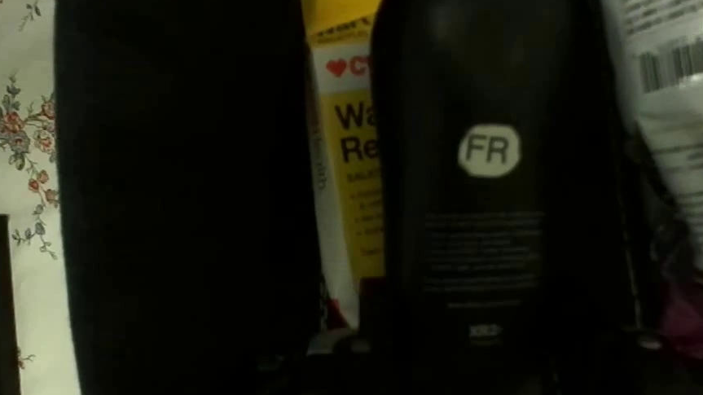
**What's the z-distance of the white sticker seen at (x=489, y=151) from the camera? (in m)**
0.13 meters, roughly.

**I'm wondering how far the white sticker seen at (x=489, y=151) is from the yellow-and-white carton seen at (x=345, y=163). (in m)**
That's roughly 0.04 meters.

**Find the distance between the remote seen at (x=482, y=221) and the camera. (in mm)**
Approximately 138 millimeters.

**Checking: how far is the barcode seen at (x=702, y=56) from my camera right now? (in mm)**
The barcode seen at (x=702, y=56) sits about 124 millimeters away.

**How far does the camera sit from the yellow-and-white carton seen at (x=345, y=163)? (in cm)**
About 16 centimeters.

